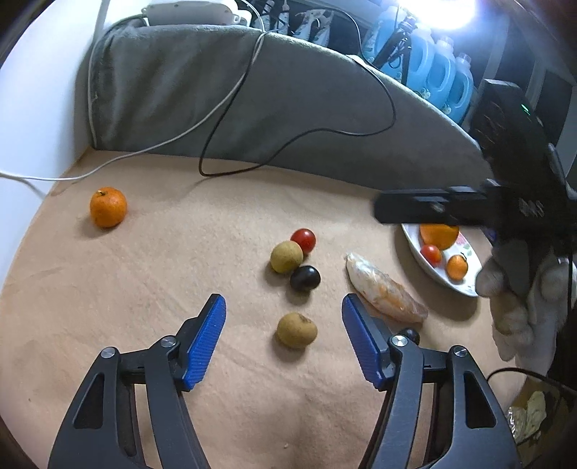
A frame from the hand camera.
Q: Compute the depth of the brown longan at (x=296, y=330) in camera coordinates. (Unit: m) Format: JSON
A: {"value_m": 0.14}
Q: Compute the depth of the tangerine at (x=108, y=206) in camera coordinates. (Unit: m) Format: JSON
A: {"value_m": 0.15}
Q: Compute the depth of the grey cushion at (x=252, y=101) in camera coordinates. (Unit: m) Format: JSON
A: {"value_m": 0.24}
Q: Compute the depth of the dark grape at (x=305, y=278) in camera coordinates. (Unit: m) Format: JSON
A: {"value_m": 0.17}
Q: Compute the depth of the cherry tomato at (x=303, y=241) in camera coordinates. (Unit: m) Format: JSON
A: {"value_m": 0.20}
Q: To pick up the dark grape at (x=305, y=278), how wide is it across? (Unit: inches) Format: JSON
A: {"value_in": 1}
